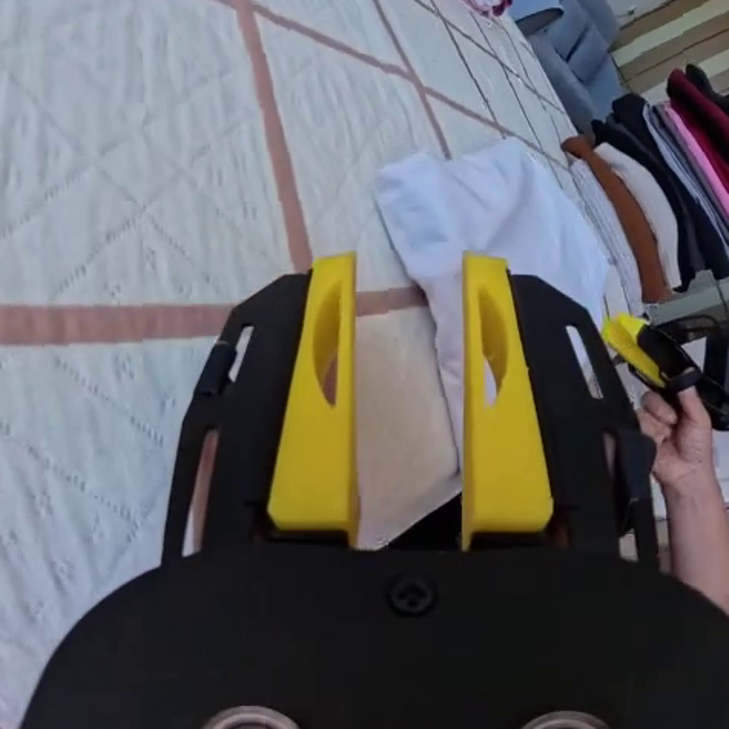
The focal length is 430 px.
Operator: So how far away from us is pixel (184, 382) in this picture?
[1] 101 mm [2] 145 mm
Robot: [2]
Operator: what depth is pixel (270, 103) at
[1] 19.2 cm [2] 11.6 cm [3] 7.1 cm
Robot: [1]
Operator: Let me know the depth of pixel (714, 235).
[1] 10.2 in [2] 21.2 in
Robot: [2]
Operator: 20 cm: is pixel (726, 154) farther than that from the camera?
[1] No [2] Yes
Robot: [2]
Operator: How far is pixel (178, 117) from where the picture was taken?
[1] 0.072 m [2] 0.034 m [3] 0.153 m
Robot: [3]
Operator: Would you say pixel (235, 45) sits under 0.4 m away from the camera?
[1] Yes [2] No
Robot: [1]
